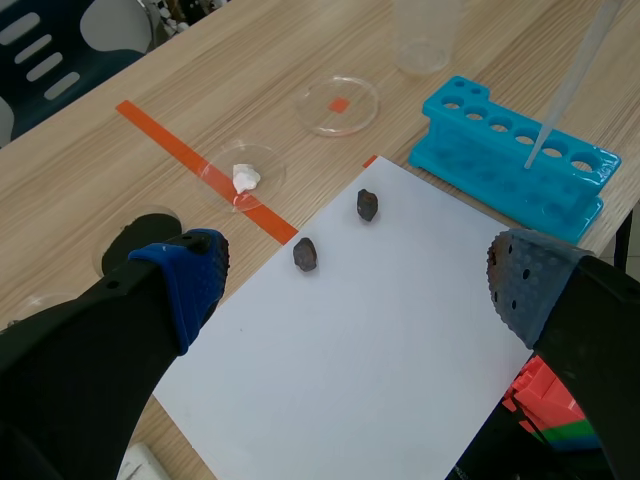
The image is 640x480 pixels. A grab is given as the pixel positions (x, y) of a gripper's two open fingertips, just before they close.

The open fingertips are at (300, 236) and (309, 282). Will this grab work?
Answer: Yes

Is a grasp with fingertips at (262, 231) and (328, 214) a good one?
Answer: No

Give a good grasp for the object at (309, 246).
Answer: [[284, 262], [328, 254]]

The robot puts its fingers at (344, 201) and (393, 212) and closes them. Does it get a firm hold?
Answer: Yes

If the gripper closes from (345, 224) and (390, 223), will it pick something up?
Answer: No

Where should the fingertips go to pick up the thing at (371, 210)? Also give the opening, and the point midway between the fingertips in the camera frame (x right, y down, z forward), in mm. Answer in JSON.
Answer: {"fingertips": [[345, 212], [389, 209]], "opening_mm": 40, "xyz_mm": [40, -34, 361]}

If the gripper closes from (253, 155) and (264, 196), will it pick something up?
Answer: No

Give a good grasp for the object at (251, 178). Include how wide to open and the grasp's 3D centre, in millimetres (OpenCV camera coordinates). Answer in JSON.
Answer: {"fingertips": [[224, 188], [267, 169]], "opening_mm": 48, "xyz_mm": [-79, -70, 404]}

